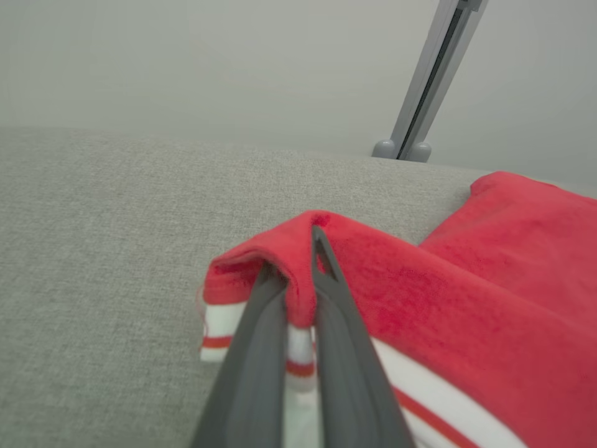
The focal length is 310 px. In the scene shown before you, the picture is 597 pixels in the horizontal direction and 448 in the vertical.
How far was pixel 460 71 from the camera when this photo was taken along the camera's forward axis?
0.492 m

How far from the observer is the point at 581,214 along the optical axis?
19.3cm

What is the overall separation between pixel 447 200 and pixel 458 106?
0.387 meters

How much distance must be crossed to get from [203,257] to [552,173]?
2.524 ft

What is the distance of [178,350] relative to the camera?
0.140 meters

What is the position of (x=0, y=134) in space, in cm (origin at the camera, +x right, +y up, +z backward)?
(-28.1, 8.5, -28.1)

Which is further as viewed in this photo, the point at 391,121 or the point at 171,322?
the point at 391,121

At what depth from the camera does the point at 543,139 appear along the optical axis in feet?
1.875

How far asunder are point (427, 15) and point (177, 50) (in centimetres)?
39.0

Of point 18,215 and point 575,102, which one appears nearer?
point 18,215

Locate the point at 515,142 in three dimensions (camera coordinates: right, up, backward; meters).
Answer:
(0.437, 0.165, -0.580)

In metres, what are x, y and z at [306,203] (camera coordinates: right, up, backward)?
(0.006, 0.016, -0.227)

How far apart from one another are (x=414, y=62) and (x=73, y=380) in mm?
563

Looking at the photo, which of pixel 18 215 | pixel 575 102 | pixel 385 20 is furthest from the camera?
pixel 575 102

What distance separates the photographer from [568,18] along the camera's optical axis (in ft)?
1.398

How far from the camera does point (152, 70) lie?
19.37 inches

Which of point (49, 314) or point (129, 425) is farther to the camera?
point (49, 314)

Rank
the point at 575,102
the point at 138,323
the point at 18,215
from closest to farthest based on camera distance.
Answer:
the point at 138,323 → the point at 18,215 → the point at 575,102

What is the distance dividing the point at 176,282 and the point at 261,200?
0.087 metres

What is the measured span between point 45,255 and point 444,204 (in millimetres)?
273

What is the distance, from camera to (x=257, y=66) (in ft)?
1.601

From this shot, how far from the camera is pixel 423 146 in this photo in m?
0.589

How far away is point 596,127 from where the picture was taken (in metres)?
0.551
